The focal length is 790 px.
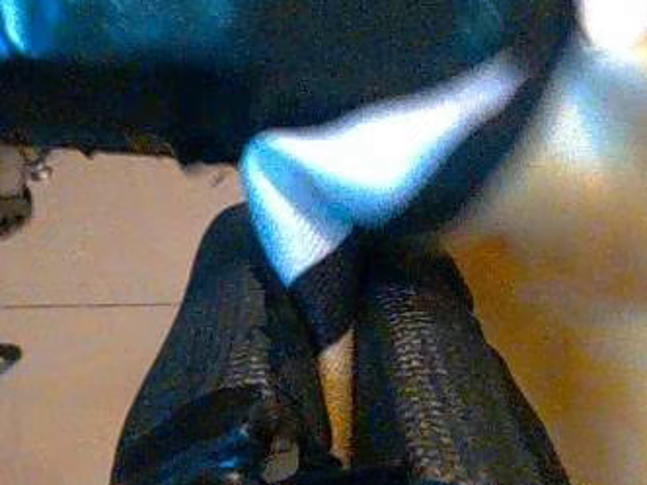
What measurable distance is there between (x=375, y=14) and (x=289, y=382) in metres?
0.032

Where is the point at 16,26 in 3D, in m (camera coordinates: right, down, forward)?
(-0.029, -0.020, 0.070)

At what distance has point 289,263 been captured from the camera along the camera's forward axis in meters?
0.071

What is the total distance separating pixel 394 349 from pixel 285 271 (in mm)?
12

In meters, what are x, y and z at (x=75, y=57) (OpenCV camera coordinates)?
(-0.023, -0.017, 0.071)

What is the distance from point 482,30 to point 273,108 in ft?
0.064

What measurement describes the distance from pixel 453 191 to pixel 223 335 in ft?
0.077

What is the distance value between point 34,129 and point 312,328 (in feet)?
0.118

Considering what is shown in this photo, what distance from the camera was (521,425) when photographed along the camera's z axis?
0.068m

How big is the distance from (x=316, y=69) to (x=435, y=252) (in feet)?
0.068

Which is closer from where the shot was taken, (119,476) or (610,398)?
(119,476)

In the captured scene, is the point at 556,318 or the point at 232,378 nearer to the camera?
the point at 232,378

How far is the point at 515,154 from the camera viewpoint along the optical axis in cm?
7.0

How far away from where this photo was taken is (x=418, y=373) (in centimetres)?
6.6

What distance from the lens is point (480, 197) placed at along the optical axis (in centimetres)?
7.1

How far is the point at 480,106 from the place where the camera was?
0.069m

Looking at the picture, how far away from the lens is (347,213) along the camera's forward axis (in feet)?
0.233

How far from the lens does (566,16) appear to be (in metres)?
0.070

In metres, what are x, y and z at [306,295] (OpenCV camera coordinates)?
(-0.002, 0.005, 0.071)

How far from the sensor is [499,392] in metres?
0.068
